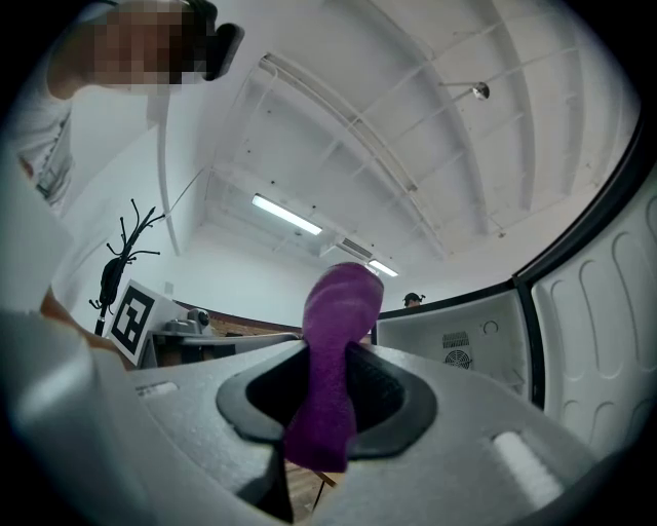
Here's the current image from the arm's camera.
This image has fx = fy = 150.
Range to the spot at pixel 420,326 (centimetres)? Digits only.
54.1
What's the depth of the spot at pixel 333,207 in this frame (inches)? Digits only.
119.7
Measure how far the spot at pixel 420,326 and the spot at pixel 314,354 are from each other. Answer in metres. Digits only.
0.612
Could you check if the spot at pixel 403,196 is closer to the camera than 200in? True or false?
true
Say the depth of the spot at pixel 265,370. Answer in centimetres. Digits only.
5.8
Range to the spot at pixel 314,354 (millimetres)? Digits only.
95
